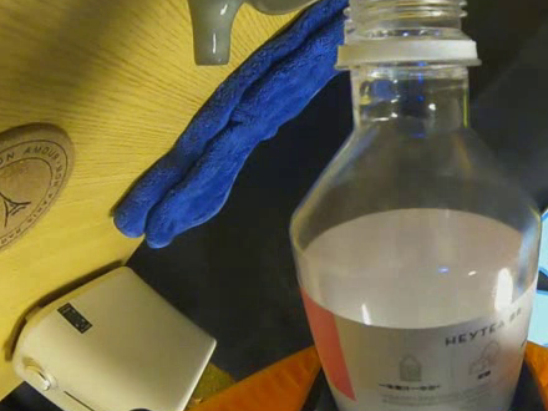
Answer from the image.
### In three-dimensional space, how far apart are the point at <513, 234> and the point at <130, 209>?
29.6 centimeters

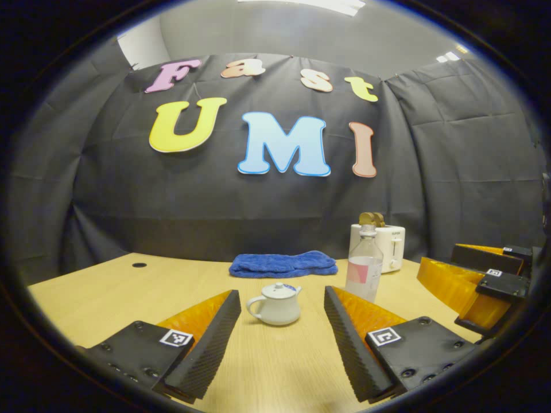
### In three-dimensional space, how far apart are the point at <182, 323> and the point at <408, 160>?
111.1 centimeters

